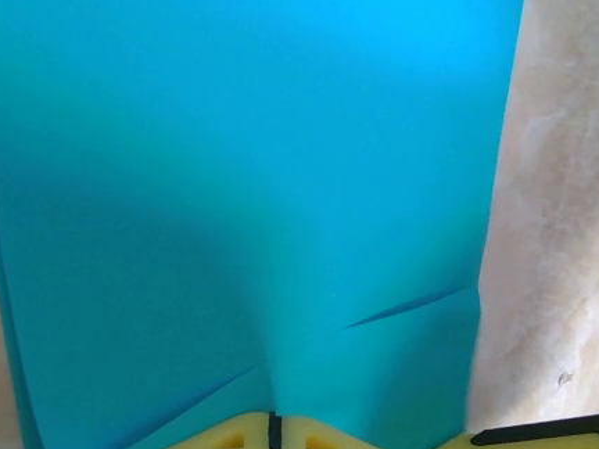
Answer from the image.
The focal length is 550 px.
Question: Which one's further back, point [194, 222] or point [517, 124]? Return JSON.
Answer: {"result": "point [517, 124]"}

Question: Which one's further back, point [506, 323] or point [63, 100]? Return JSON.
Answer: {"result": "point [506, 323]"}

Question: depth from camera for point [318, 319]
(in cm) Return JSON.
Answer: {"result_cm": 9.8}

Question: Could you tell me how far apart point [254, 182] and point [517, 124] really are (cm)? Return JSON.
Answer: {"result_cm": 7.9}

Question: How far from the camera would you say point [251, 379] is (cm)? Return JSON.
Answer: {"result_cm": 8.9}

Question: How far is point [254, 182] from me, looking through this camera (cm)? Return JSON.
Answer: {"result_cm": 8.2}

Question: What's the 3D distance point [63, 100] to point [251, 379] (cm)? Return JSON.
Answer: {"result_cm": 5.3}

